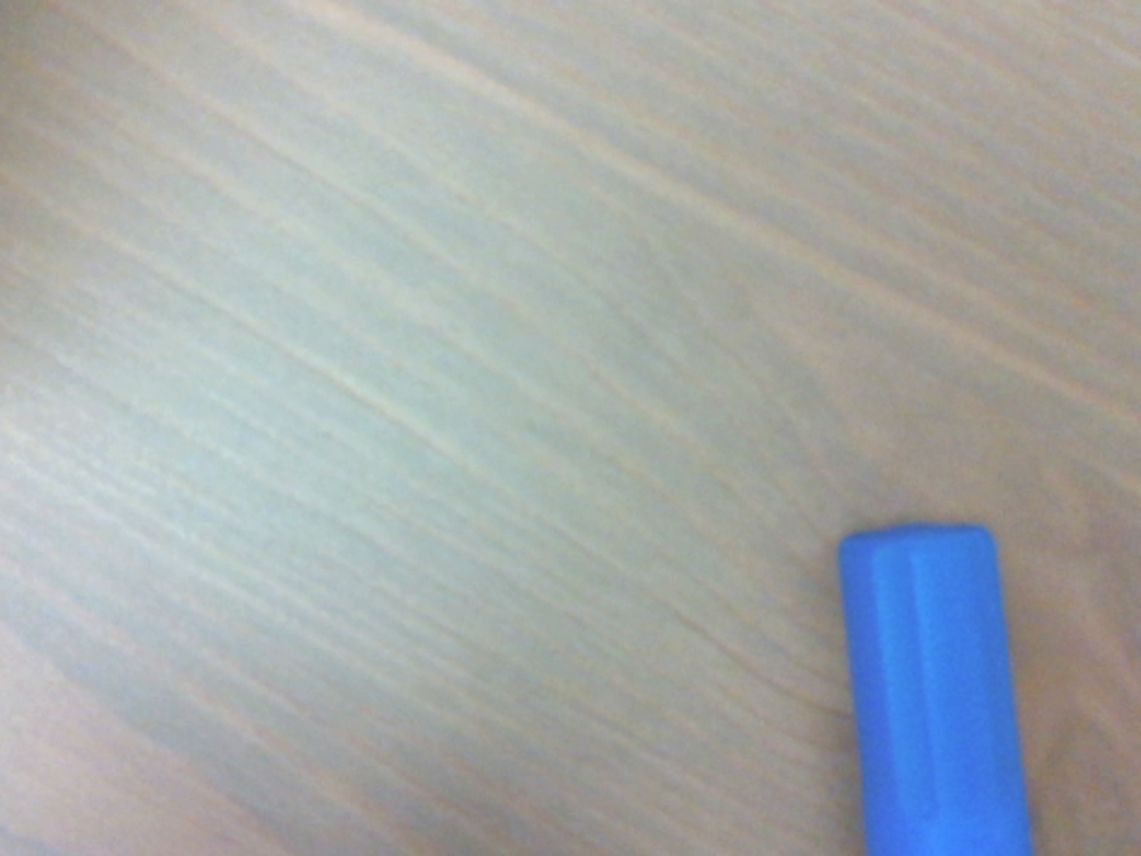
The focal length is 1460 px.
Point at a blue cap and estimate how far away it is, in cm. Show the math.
Pixel: (936, 748)
Edge pixels: (857, 732), (1015, 714)
Size in the image = sqrt((1015 - 857)^2 + (732 - 714)^2) = 159 px
Physical size ≈ 1.5 cm
Distance = focal length * physical size / size in the image = 1460 * 1.5 / 159 = 13.8 cm
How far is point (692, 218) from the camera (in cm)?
15.4
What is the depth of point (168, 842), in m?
0.152
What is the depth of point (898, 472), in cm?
15.4
